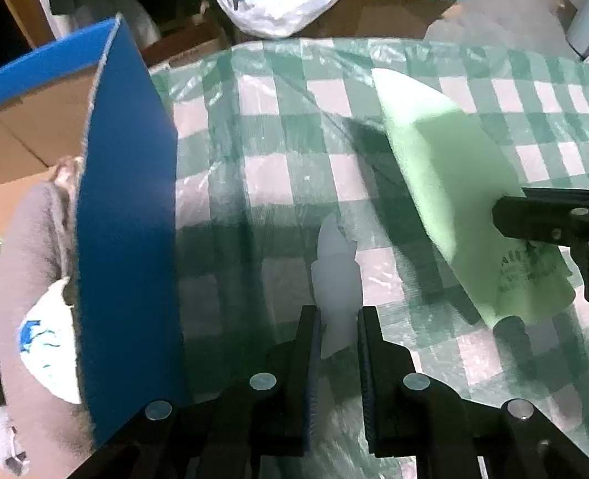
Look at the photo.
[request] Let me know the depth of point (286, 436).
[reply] Its depth is about 6.8 centimeters.
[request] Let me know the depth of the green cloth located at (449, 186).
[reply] Its depth is about 15.0 centimeters.
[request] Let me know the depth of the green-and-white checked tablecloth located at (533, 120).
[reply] Its depth is about 25.2 centimeters.
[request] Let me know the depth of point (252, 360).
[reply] Its depth is about 18.2 centimeters.
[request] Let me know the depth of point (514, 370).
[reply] Its depth is about 19.0 centimeters.
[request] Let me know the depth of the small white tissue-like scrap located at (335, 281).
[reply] Its depth is about 12.8 centimeters.
